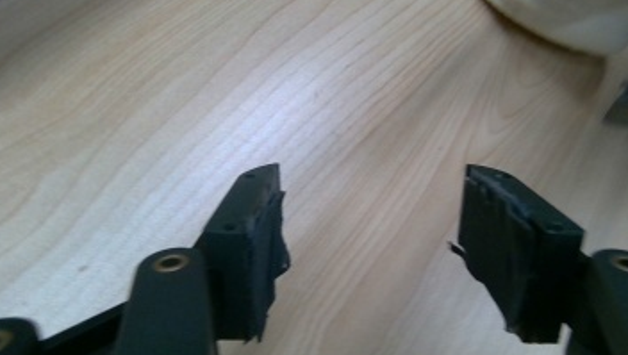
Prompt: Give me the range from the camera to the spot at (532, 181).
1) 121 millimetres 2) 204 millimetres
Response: 2

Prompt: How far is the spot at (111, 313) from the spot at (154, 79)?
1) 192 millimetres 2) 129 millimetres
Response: 2

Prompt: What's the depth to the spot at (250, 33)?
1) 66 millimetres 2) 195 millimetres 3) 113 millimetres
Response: 2

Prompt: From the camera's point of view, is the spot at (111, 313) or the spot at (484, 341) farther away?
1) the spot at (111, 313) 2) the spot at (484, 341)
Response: 2

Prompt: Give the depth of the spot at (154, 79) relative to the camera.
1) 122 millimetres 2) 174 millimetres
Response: 2

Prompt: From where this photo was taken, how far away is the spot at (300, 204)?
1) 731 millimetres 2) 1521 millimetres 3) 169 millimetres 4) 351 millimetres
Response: 3

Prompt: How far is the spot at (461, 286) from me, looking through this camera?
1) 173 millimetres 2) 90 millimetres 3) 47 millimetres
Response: 1

